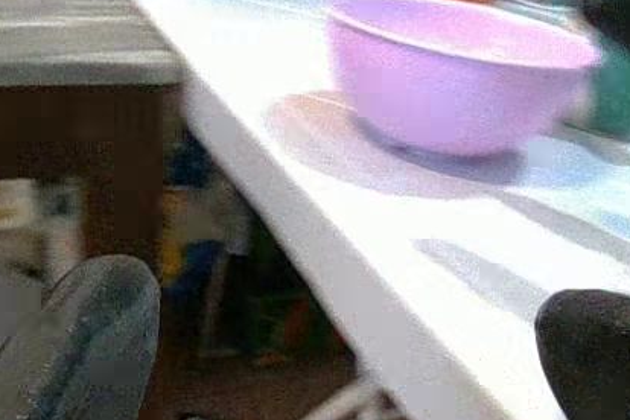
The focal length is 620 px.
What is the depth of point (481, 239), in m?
0.268
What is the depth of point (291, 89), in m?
0.396
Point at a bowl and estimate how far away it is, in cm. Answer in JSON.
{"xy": [452, 64], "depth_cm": 26.8}
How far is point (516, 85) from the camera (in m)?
0.273
